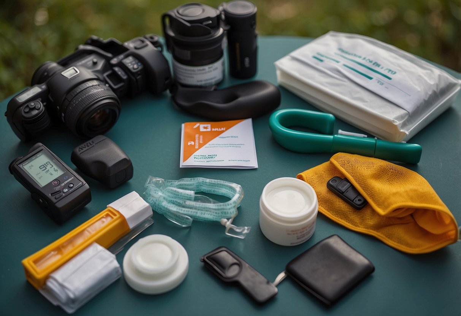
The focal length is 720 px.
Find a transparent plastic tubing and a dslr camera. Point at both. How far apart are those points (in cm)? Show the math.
Transparent plastic tubing: pixel (195, 203), depth ≈ 71.5 cm
Dslr camera: pixel (89, 87), depth ≈ 77.4 cm
Offset in the image plane ≈ 16.9 cm
Depth offset = 77.4 − 71.5 = 5.9 cm
Distance = √(offset in the image plane² + depth offset²) = √(16.9² + 5.9²) = 17.9 cm
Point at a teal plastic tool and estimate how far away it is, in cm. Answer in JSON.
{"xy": [333, 140], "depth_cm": 76.7}
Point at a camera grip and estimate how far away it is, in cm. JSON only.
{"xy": [228, 100], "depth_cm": 84.1}
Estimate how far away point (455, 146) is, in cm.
78.6
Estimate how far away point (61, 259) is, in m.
0.656
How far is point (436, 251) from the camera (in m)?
0.685
